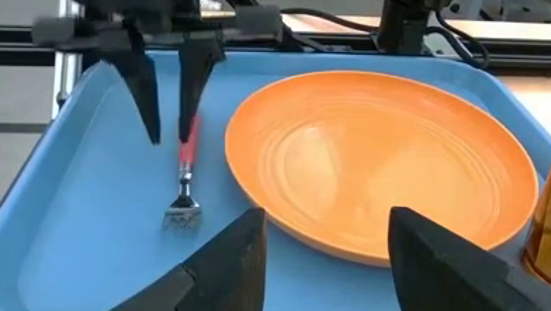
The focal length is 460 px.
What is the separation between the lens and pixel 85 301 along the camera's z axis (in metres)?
0.275

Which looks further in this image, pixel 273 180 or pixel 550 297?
pixel 273 180

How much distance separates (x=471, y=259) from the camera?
0.076m

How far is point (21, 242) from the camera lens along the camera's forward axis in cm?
29.9

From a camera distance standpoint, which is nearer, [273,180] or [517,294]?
[517,294]

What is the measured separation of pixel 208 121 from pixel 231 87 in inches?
2.62

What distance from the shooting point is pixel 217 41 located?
0.332m

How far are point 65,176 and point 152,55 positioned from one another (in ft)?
0.610

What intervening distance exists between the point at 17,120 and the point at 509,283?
2.026 metres

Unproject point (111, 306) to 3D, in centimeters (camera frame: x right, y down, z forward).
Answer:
(-9.8, 9.0, 27.4)

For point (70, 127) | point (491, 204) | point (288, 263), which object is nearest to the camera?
point (288, 263)

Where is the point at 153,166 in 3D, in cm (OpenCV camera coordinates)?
(-10.0, 0.9, 37.6)

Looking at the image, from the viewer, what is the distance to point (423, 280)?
8.5 cm

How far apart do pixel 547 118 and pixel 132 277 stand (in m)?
0.429

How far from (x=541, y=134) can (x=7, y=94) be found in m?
2.081

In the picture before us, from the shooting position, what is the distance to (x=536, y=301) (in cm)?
6.2

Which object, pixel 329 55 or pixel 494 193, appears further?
pixel 329 55

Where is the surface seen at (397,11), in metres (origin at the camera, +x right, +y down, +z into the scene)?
(0.137, -0.162, 0.508)

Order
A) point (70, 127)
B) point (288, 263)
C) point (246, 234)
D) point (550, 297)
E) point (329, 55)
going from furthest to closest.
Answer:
point (329, 55)
point (70, 127)
point (288, 263)
point (246, 234)
point (550, 297)

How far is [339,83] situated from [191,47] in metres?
0.166

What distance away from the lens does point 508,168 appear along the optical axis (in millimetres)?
355

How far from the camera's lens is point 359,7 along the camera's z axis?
2.962 m

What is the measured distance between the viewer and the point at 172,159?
38.6 cm
